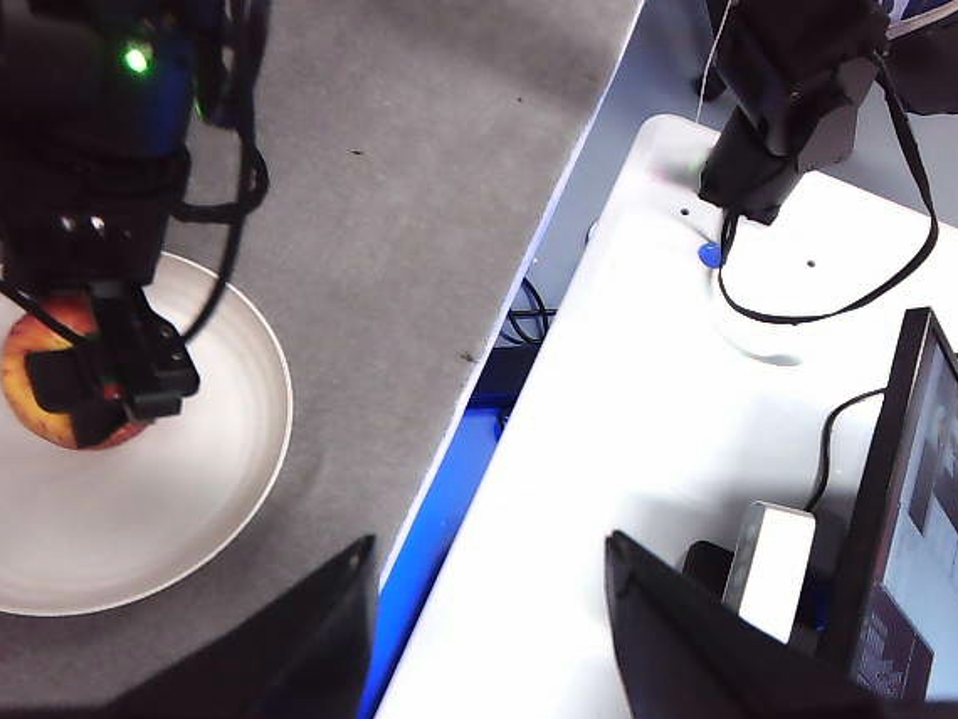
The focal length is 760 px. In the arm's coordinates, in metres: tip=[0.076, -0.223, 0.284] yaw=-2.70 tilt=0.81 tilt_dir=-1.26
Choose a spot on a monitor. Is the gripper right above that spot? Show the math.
Monitor: at (935, 504)
Going straight down, the gripper lands at: (425, 695)
Error right in the picture ≈ 0.224 m
Error up in the picture ≈ 0.073 m
Picture right, in the arm's axes = (cos(yaw), sin(yaw)) = (cos(-2.70), sin(-2.70)) = (-0.904, -0.427)
Picture up, in the arm's axes = (-sin(yaw), cos(yaw)) = (0.427, -0.904)
Move = error right × picture right + error up × picture up = 0.224 × (-0.904, -0.427) + 0.073 × (0.427, -0.904) = (-0.171, -0.162) m
Target = tip + move = (0.076, -0.223) + (-0.171, -0.162) = (-0.095, -0.385) m
Length of the move = √((-0.171)² + (-0.162)²) = 0.236 m
Lined up (within 0.02 m)? 0.236 ≥ 0.02, so no
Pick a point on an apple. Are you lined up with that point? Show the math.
Apple: at (22, 372)
Going straight down, the gripper lands at: (425, 695)
Error right in the picture ≈ -0.191 m
Error up in the picture ≈ 0.134 m
Picture right, in the arm's axes = (cos(yaw), sin(yaw)) = (cos(-2.70), sin(-2.70)) = (-0.904, -0.427)
Picture up, in the arm's axes = (-sin(yaw), cos(yaw)) = (0.427, -0.904)
Move = error right × picture right + error up × picture up = -0.191 × (-0.904, -0.427) + 0.134 × (0.427, -0.904) = (0.230, -0.040) m
Target = tip + move = (0.076, -0.223) + (0.230, -0.040) = (0.306, -0.263) m
Length of the move = √(0.230² + (-0.040)²) = 0.233 m
Lined up (within 0.02 m)? 0.233 ≥ 0.02, so no
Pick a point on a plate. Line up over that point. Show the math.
Plate: at (195, 488)
Going straight down, the gripper lands at: (425, 695)
Error right in the picture ≈ -0.123 m
Error up in the picture ≈ 0.100 m
Picture right, in the arm's axes = (cos(yaw), sin(yaw)) = (cos(-2.70), sin(-2.70)) = (-0.904, -0.427)
Picture up, in the arm's axes = (-sin(yaw), cos(yaw)) = (0.427, -0.904)
Move = error right × picture right + error up × picture up = -0.123 × (-0.904, -0.427) + 0.100 × (0.427, -0.904) = (0.154, -0.038) m
Target = tip + move = (0.076, -0.223) + (0.154, -0.038) = (0.230, -0.261) m
Length of the move = √(0.154² + (-0.038)²) = 0.159 m
Lined up already (within 0.02 m)? 0.159 ≥ 0.02, so no
